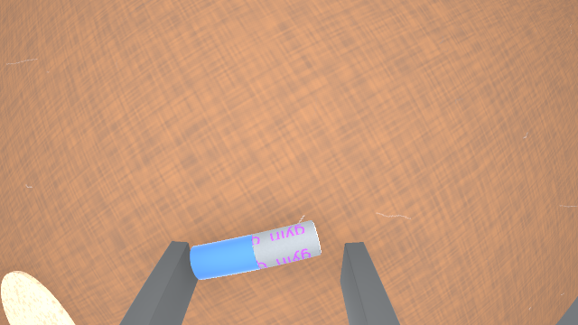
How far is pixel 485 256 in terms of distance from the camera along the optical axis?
11.4 cm

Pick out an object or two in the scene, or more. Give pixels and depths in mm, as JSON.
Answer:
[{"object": "battery", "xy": [255, 251], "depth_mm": 95}]

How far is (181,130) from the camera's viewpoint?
0.350 ft

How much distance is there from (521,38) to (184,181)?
0.210 meters

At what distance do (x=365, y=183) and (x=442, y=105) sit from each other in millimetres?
54

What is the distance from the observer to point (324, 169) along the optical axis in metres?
0.110

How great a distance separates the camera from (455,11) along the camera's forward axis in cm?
11.1

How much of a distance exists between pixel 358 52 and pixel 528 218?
0.141 m

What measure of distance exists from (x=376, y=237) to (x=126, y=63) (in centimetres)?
13.9

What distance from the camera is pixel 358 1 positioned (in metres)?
0.109

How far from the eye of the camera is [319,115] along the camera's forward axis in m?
0.109

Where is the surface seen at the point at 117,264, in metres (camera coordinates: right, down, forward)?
(-0.083, 0.049, 0.106)

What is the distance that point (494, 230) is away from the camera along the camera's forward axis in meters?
0.114

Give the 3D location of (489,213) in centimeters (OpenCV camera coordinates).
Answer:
(10.5, 2.7, 11.4)

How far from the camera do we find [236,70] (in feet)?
0.352
